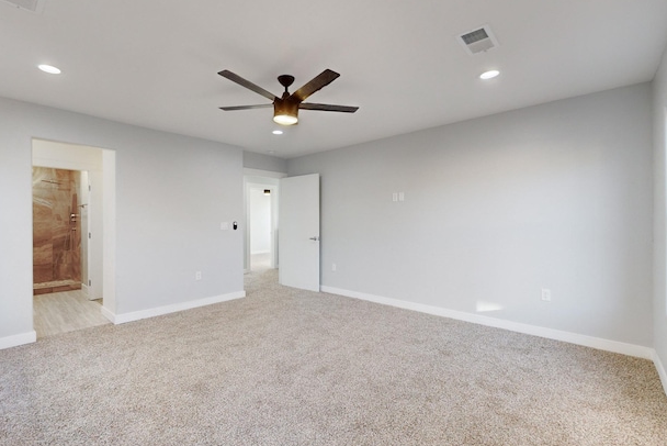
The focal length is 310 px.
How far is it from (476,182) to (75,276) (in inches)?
277

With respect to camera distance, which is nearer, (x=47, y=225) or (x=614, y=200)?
(x=614, y=200)

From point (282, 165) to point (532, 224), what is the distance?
4272 mm

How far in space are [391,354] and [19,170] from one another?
4117 mm

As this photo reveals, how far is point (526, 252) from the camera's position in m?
3.36

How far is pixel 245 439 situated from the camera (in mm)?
1771

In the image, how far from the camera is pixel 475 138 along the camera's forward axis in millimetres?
3679

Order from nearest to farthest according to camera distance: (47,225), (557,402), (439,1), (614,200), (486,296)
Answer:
1. (439,1)
2. (557,402)
3. (614,200)
4. (486,296)
5. (47,225)

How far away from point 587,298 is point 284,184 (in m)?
4.68

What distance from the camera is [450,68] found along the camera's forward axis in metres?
2.45

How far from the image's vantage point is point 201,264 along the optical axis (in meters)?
4.55

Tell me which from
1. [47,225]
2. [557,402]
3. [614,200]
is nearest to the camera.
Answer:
[557,402]

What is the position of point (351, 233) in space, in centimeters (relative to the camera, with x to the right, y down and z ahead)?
(30, 17, 500)

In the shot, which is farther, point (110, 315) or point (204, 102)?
point (110, 315)

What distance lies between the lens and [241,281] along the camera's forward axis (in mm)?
5014

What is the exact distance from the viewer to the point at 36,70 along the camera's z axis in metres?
2.44

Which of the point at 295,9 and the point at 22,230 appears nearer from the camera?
the point at 295,9

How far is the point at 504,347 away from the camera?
9.88 ft

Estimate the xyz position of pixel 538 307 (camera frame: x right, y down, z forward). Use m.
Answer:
(2.19, 0.89, 3.29)

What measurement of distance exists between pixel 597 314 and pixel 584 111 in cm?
198

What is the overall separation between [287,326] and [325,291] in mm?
1777

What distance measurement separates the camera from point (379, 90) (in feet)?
9.40

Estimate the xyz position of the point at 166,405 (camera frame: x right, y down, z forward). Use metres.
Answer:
(-1.13, 1.24, 2.08)
